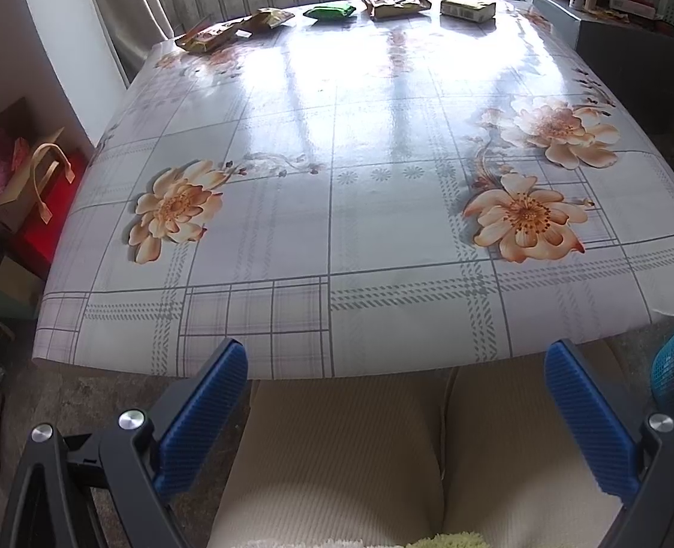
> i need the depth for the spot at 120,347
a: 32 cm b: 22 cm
b
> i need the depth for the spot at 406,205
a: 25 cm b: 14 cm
a
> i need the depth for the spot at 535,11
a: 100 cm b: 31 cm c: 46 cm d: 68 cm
c
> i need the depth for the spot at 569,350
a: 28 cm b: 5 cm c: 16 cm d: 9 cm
d
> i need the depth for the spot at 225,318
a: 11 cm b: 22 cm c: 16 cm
b
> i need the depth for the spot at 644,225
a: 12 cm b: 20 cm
b
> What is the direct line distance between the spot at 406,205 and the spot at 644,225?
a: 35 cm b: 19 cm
b
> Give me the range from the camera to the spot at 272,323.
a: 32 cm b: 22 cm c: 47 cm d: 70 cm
b
